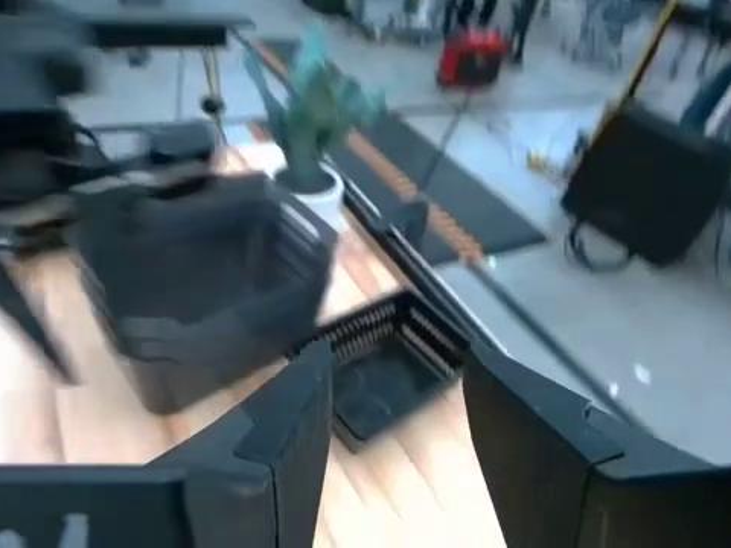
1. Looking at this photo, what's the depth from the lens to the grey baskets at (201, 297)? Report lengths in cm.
Approx. 52.5 cm
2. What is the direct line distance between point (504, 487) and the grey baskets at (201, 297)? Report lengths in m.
Approx. 0.484 m
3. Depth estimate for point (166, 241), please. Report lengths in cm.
Approx. 48.0 cm
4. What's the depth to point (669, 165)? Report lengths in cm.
Approx. 211.5 cm
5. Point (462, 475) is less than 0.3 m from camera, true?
No
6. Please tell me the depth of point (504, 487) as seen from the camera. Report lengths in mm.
Approx. 84 mm
